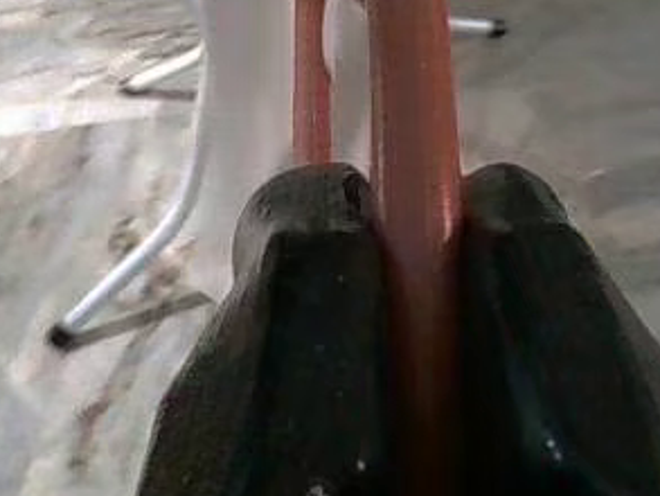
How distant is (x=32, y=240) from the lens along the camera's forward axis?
3.986ft

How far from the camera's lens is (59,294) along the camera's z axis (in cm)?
114.2

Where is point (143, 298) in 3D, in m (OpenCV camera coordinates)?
(-0.223, 0.060, 1.108)

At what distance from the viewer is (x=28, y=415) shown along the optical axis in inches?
40.51

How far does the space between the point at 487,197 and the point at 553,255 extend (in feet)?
0.03

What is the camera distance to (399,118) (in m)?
0.09

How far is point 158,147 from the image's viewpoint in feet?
4.23

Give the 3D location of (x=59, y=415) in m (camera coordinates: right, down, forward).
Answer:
(-0.295, 0.183, 1.021)

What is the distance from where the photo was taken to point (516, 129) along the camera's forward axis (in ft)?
3.87

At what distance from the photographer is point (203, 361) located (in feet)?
0.21

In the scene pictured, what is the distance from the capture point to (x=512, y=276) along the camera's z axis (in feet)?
0.23

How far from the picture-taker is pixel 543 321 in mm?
65

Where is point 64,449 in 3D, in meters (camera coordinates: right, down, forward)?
(-0.281, 0.213, 0.992)
